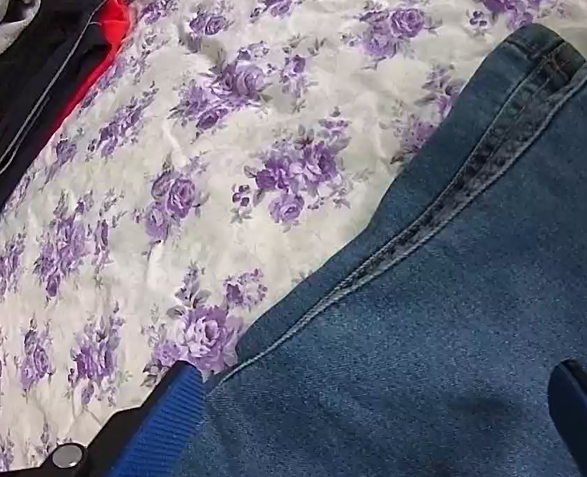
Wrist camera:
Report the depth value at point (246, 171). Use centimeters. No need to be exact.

22 cm

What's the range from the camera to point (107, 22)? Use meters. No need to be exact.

0.35 m

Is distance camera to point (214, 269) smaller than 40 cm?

yes

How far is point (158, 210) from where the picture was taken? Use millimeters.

240 mm

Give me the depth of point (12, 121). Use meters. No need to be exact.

0.32 m

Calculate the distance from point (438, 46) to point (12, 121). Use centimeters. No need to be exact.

35 cm

